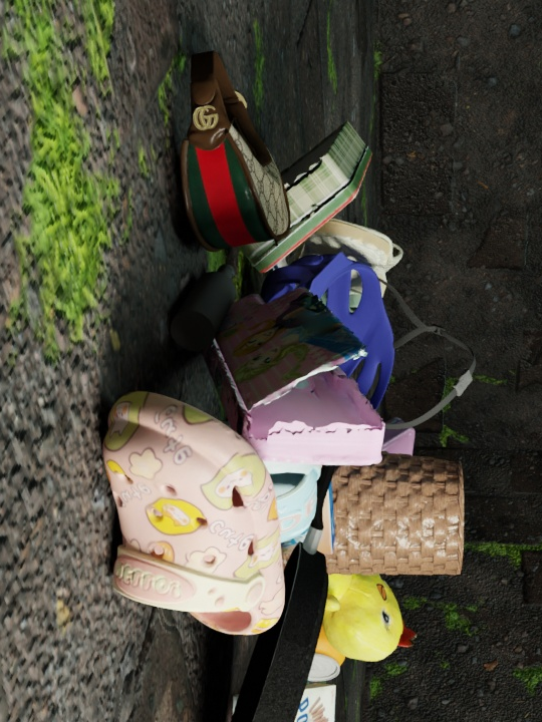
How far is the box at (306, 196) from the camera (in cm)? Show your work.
Edges: (243, 254), (367, 145)
Real size parallel to the image plane ≈ 15.1 cm
Apparent size = sqrt((367 - 243)^2 + (254 - 145)^2) = 165 px
Focal length ≈ 920 px
Distance = focal length * real size / apparent size = 920 * 15.1 / 165 = 84.2 cm
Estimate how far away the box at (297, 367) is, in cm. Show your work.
Edges: (296, 288), (296, 464)
Real size parallel to the image plane ≈ 11.5 cm
Apparent size = 464 - 288 = 176 px
Distance = focal length * real size / apparent size = 920 * 11.5 / 176 = 60.1 cm
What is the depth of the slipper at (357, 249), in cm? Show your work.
Edges: (318, 230), (394, 266)
Real size parallel to the image plane ≈ 8.7 cm
Apparent size = sqrt((394 - 318)^2 + (266 - 230)^2) = 84 px
Distance = focal length * real size / apparent size = 920 * 8.7 / 84 = 95.3 cm
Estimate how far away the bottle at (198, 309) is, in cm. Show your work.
Edges: (228, 264), (181, 348)
Real size parallel to the image plane ≈ 6.9 cm
Apparent size = sqrt((228 - 181)^2 + (348 - 264)^2) = 96 px
Distance = focal length * real size / apparent size = 920 * 6.9 / 96 = 66.1 cm
